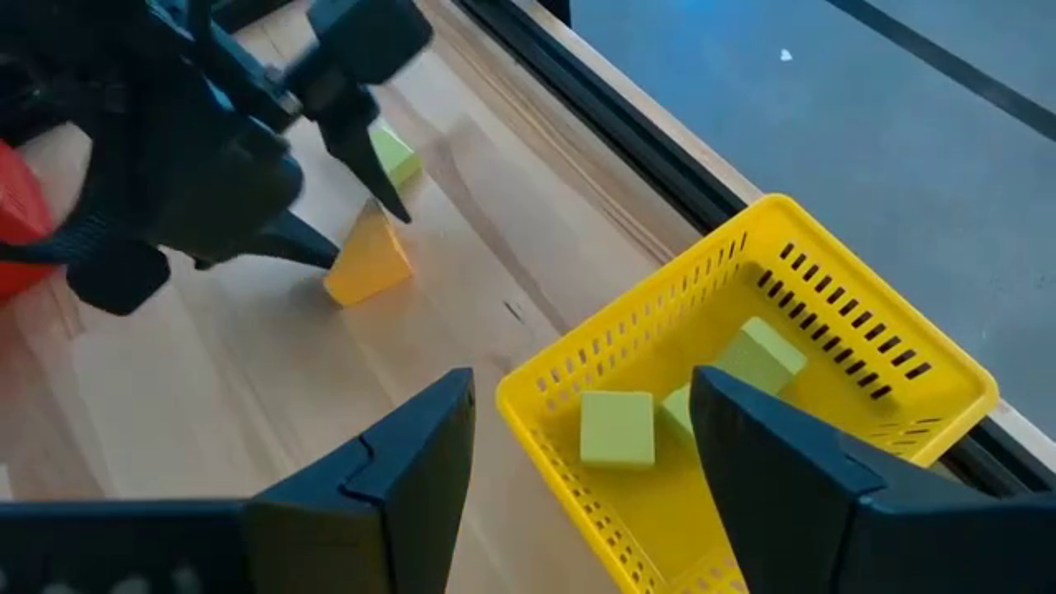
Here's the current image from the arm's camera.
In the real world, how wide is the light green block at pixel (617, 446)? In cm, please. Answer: 2.9
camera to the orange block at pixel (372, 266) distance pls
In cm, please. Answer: 28.2
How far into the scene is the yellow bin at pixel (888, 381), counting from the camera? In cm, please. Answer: 23.0
